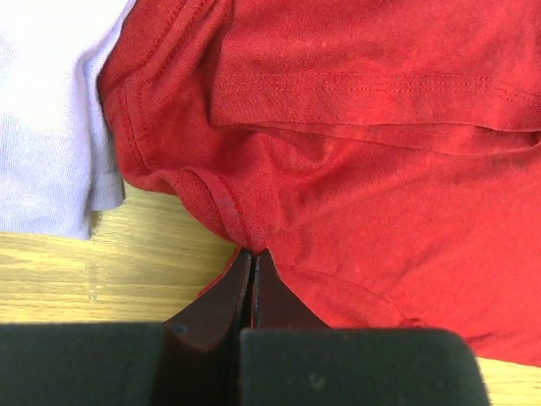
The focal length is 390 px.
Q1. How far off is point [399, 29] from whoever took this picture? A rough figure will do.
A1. 18 centimetres

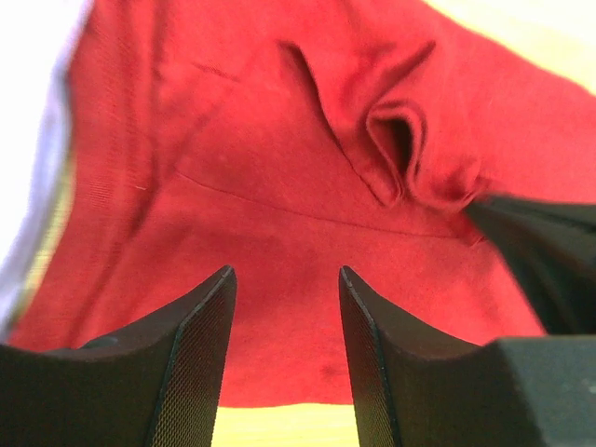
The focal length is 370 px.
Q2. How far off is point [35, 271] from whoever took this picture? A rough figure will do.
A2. 16 centimetres

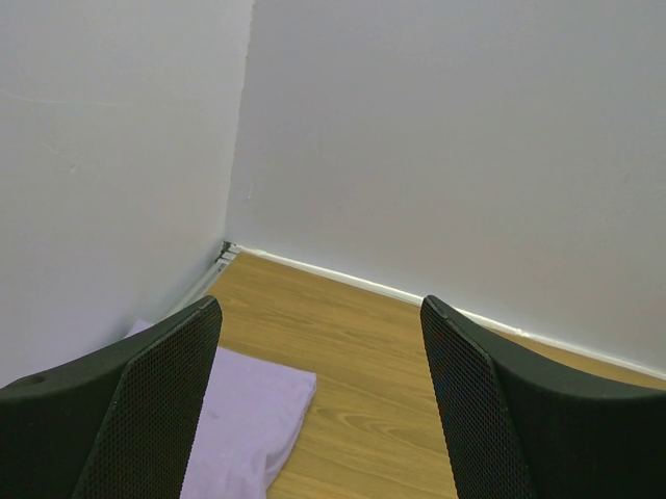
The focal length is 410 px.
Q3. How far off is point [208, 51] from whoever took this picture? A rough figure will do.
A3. 53 centimetres

